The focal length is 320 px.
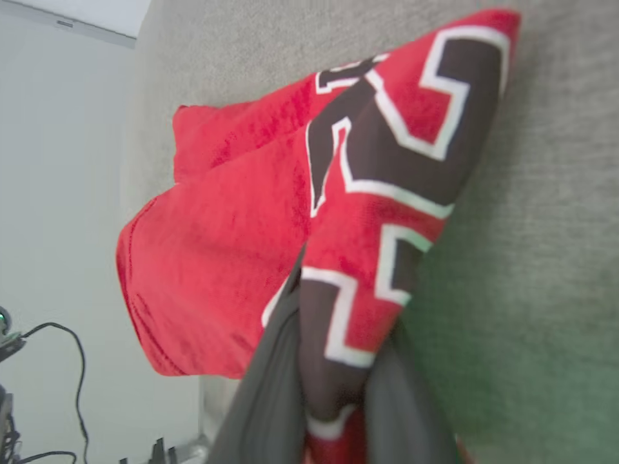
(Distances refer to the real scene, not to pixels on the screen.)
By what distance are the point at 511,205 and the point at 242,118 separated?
12.9 centimetres

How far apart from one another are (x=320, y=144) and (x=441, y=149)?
4.7 cm

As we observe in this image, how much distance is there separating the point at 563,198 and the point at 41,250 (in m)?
0.926

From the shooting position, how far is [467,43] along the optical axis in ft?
0.228

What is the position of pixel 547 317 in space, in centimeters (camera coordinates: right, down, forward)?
(6.4, 2.3, 8.0)

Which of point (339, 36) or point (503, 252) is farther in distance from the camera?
point (339, 36)

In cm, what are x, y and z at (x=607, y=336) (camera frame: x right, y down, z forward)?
(7.3, 2.6, 7.0)

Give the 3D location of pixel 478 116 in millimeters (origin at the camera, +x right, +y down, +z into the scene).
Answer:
(39, -27, 69)

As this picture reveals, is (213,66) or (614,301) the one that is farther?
(213,66)

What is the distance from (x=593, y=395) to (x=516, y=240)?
4.3 centimetres

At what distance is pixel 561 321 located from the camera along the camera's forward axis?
0.253 ft

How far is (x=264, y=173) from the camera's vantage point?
0.448ft

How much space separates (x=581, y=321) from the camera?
74 mm

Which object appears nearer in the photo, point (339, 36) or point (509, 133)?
point (509, 133)

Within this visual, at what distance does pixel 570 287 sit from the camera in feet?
0.247

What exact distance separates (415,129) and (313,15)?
10.3 centimetres

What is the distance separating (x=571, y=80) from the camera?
0.071m

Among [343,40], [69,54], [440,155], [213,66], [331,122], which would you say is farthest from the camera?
[69,54]

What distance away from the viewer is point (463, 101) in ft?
0.228

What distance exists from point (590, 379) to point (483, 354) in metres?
0.026

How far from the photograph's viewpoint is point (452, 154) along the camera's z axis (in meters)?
0.068

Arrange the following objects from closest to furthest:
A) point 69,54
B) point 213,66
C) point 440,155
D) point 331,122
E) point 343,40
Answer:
point 440,155 < point 331,122 < point 343,40 < point 213,66 < point 69,54

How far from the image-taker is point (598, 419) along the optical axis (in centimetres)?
7.2
